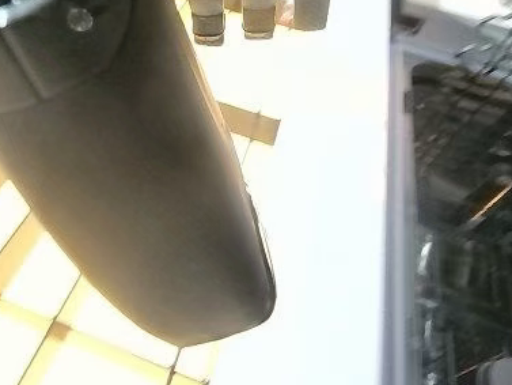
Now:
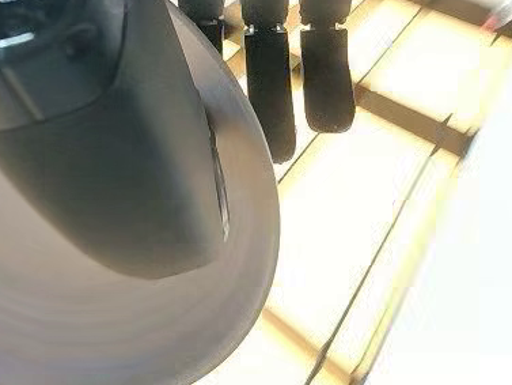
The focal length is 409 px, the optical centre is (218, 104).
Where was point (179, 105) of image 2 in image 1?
moved
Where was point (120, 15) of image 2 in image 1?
moved
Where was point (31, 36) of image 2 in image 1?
moved
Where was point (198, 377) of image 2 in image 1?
out of view
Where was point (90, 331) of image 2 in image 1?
out of view
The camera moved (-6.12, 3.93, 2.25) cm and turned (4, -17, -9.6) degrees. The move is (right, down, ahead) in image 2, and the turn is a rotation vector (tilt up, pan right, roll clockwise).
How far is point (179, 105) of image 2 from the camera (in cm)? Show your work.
Match in image 1: it moved, so can't triangulate
Depth by eye ≈ 7.4 cm
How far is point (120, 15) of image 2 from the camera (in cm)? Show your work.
Match in image 1: it moved, so can't triangulate
Depth by eye ≈ 5.9 cm
